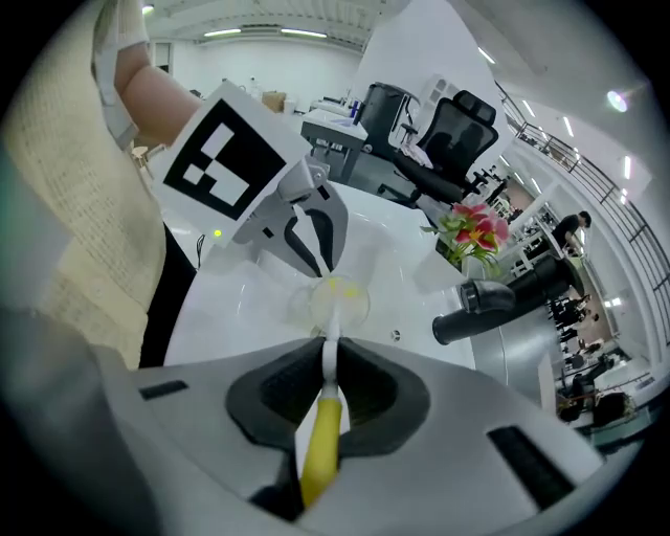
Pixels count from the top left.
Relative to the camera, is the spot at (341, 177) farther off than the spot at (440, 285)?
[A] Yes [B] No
A
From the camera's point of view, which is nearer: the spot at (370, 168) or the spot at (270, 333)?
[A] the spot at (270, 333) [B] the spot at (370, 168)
A
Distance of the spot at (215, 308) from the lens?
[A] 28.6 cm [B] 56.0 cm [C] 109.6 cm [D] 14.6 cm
D
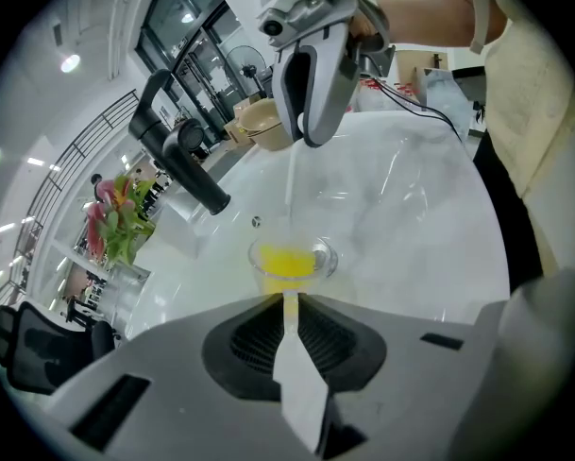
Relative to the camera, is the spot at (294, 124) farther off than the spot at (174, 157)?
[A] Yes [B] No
B
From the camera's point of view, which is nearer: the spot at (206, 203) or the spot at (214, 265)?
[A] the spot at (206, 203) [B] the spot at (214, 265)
B
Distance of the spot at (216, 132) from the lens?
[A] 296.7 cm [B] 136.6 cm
A
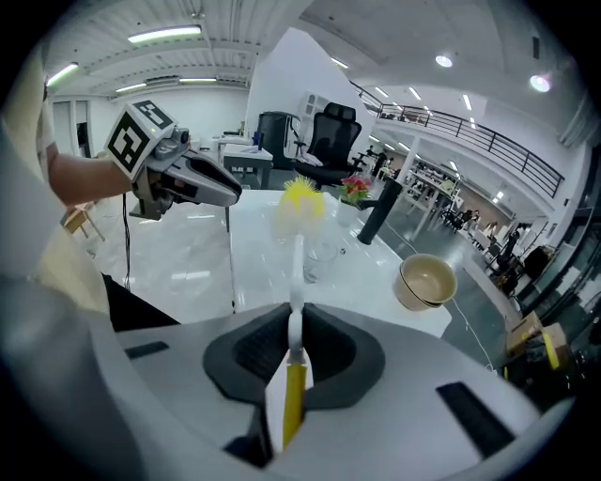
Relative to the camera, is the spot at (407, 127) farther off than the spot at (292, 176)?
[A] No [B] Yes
B
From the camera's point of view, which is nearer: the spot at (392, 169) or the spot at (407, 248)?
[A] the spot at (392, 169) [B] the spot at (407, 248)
B
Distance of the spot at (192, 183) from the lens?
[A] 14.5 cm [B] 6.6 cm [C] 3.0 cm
A
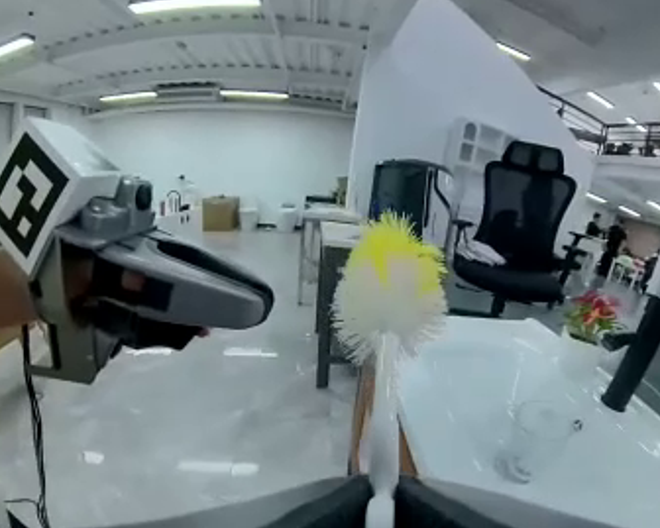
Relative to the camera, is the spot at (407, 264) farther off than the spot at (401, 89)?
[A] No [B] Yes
A
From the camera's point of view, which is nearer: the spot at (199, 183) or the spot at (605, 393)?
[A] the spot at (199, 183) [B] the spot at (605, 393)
B
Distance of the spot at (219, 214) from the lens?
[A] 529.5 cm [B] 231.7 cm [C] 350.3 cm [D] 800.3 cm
A
